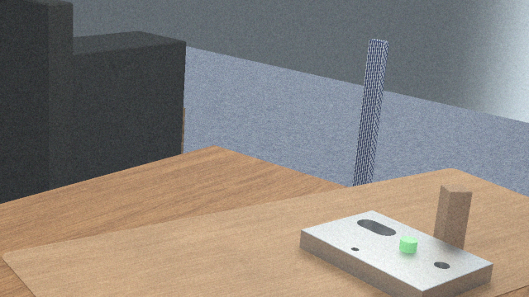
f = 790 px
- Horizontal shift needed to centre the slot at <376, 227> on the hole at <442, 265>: 9.2 centimeters
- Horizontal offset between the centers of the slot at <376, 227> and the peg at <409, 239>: 5.4 centimeters
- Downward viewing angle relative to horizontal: 17 deg
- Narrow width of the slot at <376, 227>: 2.3 centimeters
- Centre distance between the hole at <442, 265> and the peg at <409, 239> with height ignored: 3.9 centimeters
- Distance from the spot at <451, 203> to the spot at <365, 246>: 9.6 centimeters
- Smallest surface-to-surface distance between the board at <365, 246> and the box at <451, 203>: 0.7 centimeters
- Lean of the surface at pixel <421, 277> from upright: 90 deg
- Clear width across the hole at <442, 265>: 1.4 centimeters
